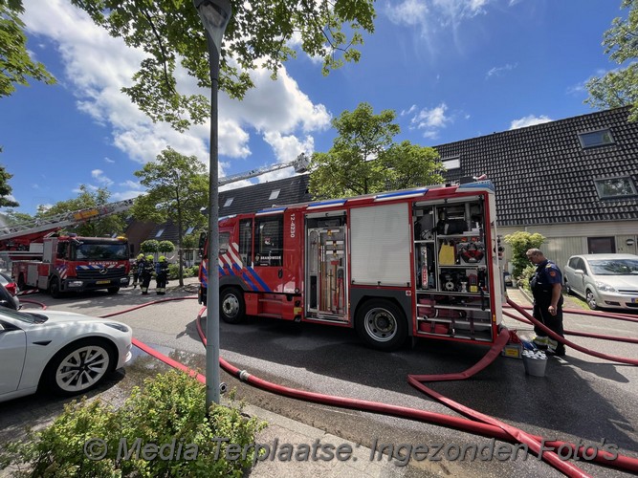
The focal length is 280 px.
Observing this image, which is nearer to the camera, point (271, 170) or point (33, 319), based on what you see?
point (33, 319)

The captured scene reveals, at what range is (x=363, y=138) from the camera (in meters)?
9.93

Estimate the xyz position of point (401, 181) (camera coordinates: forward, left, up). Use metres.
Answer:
(9.98, -2.95, 2.08)

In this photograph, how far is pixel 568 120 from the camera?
49.6 feet

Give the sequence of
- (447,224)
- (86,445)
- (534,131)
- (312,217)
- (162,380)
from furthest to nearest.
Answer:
(534,131)
(312,217)
(447,224)
(162,380)
(86,445)

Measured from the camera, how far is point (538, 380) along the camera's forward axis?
3818 millimetres

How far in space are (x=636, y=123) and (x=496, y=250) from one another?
16.2 m

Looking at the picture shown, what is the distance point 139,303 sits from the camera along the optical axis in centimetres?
992

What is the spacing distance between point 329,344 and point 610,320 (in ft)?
23.1

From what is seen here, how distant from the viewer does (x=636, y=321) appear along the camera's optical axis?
6352 millimetres

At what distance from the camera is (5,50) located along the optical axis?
3936mm

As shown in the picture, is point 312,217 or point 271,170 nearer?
point 312,217

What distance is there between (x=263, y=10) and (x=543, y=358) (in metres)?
6.66

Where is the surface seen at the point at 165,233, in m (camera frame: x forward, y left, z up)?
(29.45, 16.21, 0.56)

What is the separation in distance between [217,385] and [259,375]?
1.80m

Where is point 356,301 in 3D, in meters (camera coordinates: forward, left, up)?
(5.05, -0.68, -1.14)

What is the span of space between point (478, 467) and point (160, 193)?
1549 centimetres

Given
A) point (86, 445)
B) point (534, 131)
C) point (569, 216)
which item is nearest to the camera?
point (86, 445)

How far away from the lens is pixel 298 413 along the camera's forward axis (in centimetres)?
304

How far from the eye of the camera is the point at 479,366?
12.7 feet

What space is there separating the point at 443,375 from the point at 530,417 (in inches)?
39.2

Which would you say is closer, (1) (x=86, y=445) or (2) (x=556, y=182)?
(1) (x=86, y=445)

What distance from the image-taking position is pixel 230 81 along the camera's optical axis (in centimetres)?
560
